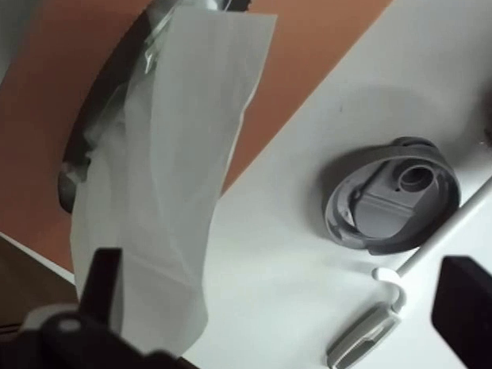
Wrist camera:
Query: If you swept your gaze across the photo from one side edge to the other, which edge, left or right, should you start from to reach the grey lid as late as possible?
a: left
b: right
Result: a
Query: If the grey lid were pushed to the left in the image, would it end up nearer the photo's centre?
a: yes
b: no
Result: a
